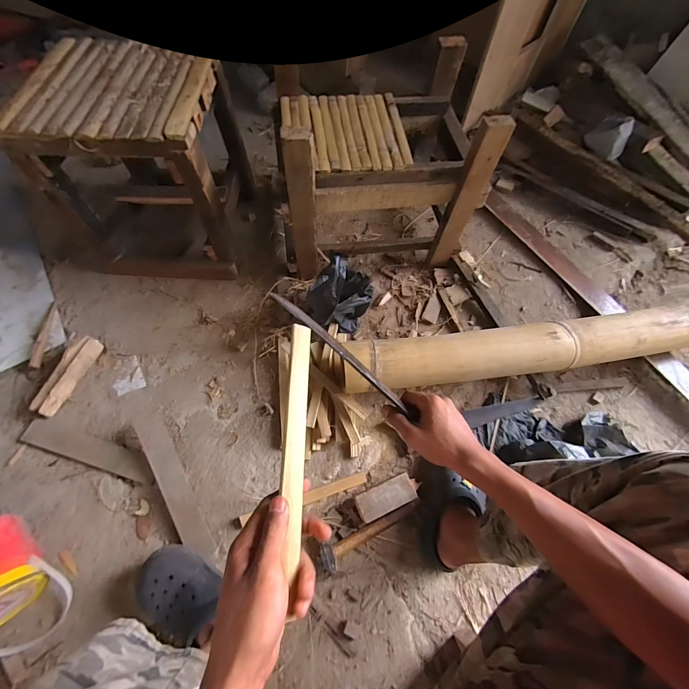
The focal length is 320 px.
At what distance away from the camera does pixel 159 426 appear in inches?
29.27

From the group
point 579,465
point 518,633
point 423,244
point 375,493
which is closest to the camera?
point 518,633

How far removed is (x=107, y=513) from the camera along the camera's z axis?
669 millimetres

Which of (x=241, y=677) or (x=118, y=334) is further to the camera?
(x=118, y=334)

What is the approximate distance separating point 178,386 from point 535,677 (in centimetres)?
80.4

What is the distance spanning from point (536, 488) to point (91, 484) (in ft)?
2.755

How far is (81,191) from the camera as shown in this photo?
1124 millimetres

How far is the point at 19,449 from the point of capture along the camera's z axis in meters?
0.721

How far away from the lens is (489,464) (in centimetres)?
35.9

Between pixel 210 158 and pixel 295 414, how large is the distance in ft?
3.638

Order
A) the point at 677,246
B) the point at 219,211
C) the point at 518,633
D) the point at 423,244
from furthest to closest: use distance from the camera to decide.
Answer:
1. the point at 677,246
2. the point at 423,244
3. the point at 219,211
4. the point at 518,633

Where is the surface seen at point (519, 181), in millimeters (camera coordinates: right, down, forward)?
(603, -560, 1109)

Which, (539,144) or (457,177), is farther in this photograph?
(539,144)

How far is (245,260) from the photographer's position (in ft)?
3.198

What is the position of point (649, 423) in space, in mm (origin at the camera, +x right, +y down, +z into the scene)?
(781, 204, 825)

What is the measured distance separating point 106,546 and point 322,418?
493mm

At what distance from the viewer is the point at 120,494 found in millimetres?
689

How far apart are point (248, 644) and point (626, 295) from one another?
123.7 cm

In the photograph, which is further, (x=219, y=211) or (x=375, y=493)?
(x=219, y=211)

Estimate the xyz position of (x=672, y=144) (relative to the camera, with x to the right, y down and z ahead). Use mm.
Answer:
(1095, -668, 1074)

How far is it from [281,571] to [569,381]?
2.962 feet

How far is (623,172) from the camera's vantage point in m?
1.053

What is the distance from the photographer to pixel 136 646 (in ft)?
1.401
